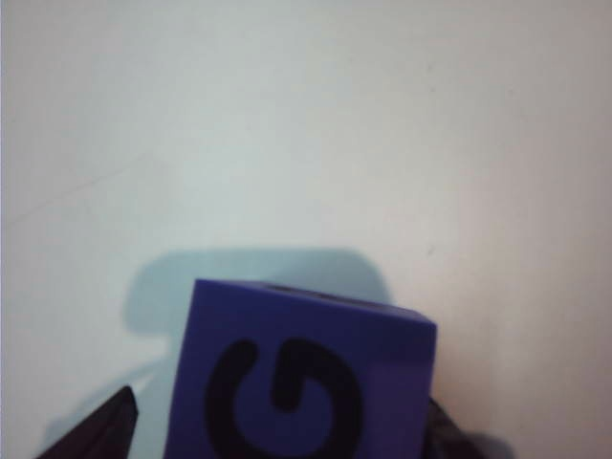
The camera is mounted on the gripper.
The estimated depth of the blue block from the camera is eight centimetres.
